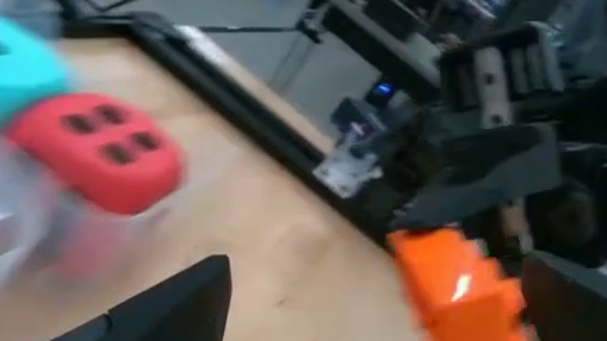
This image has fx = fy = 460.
How much is the width of the red die?
1) 6 cm
2) 8 cm
2) 8 cm
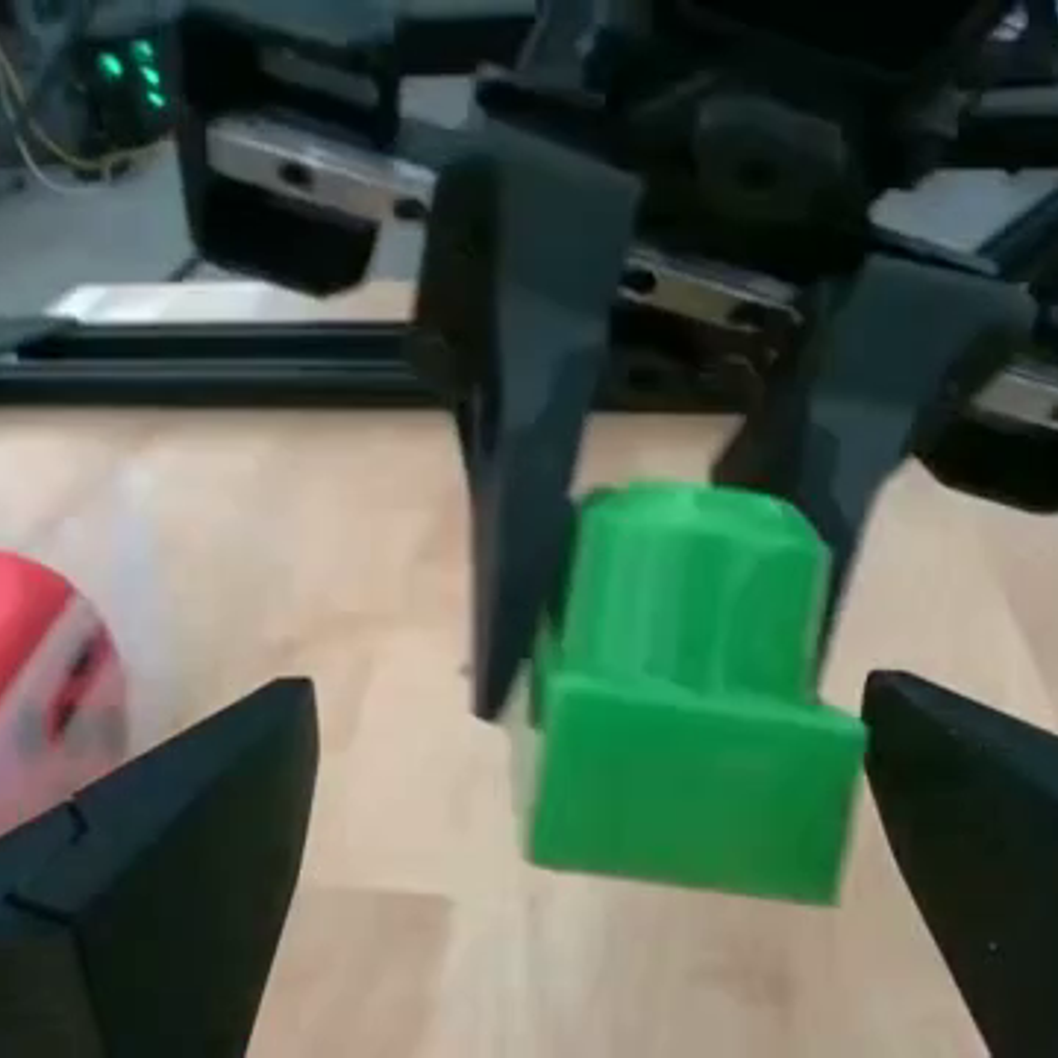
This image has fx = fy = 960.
How much is the width of the small green plastic brick?
1) 2 cm
2) 3 cm
2) 3 cm
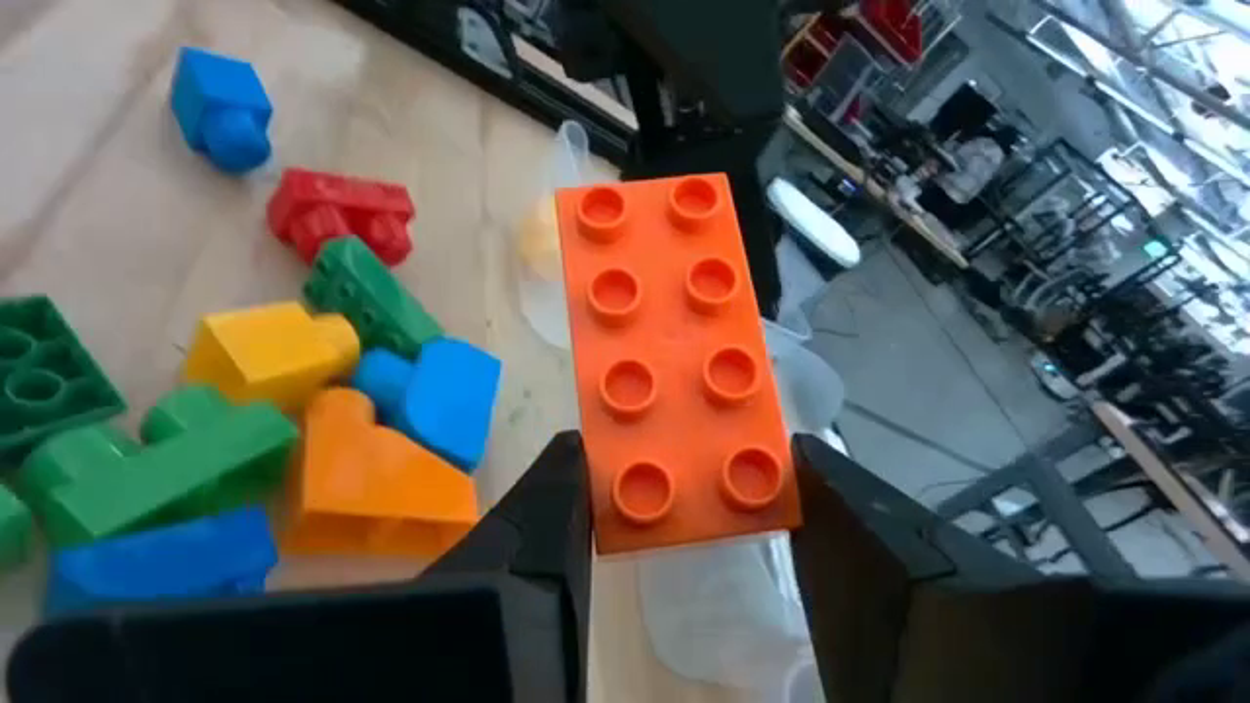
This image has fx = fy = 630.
How much is the width of the orange brick @ x=684, y=426?
1) 2 cm
2) 1 cm
3) 3 cm
3) 3 cm
